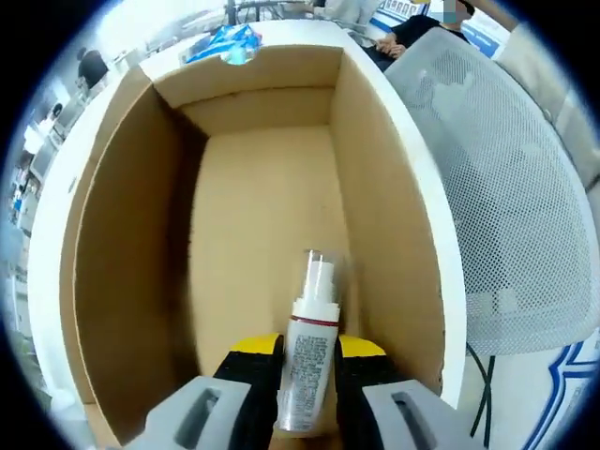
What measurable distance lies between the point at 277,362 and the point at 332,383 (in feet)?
0.208

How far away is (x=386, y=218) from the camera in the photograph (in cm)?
8.5

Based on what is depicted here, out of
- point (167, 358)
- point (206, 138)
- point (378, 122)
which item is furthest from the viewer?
point (206, 138)

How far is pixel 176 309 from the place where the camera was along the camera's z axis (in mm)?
121

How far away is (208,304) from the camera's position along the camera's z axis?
4.93 inches

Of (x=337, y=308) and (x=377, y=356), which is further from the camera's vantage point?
(x=337, y=308)

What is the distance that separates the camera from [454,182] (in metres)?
0.186

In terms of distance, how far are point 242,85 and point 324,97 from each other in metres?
0.071

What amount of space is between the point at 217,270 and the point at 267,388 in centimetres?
9.5

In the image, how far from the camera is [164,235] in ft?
0.408

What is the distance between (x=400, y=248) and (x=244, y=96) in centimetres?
16.3

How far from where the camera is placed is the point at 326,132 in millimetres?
167

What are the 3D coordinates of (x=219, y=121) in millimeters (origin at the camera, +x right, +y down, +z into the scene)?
(-83, -115, 144)

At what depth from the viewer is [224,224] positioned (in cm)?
14.0

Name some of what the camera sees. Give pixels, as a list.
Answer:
- open brown cardboard shoe box (122, 272)
- blue plastic packet (223, 42)
- red band (314, 322)

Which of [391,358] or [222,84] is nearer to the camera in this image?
[391,358]

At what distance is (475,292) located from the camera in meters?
0.148

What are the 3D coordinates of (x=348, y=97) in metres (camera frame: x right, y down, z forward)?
(0.026, -0.099, 0.105)
